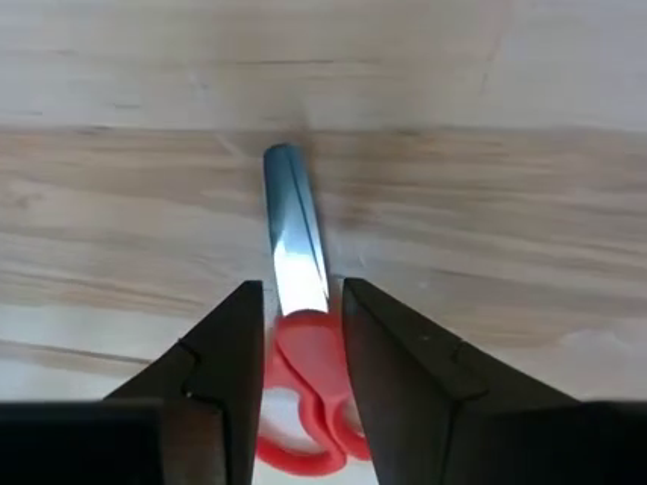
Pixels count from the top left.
Aim at the shut blade near column 288, row 228 image vertical direction:
up
side offset from the jaws to the shut blade near column 288, row 228:
left by 0.005m
remaining fingertip advance to the shut blade near column 288, row 228:
0.006m
